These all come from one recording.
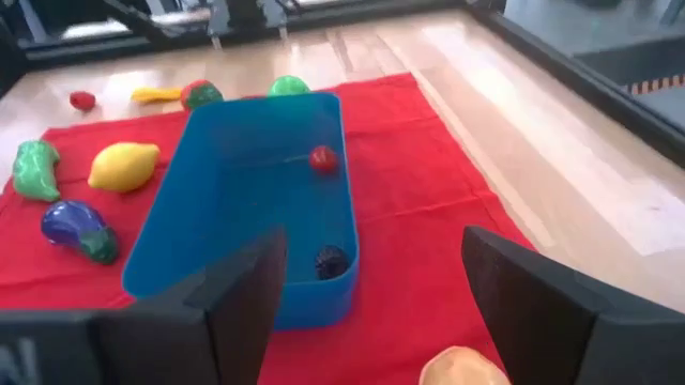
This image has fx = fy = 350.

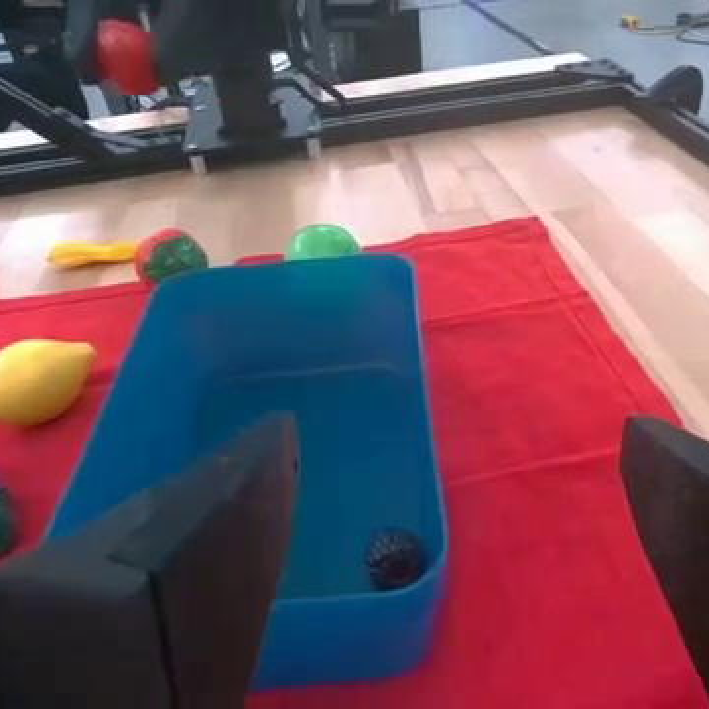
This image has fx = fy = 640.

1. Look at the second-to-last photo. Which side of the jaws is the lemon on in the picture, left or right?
Left
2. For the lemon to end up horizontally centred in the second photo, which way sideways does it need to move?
Right
